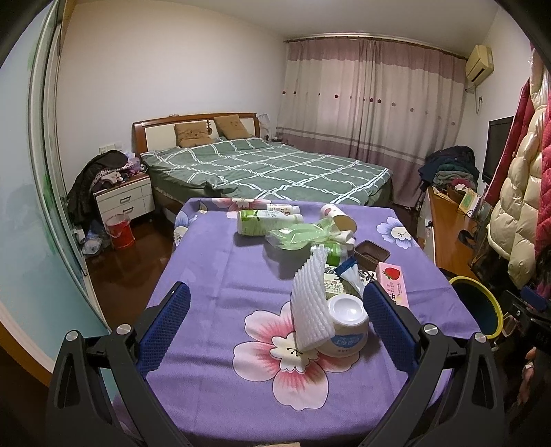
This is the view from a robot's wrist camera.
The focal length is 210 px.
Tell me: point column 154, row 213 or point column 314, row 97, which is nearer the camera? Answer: Point column 154, row 213.
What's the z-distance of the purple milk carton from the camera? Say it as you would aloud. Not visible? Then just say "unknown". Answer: unknown
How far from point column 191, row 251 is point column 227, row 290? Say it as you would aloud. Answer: Fourteen centimetres.
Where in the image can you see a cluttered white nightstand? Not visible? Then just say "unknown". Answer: column 126, row 197
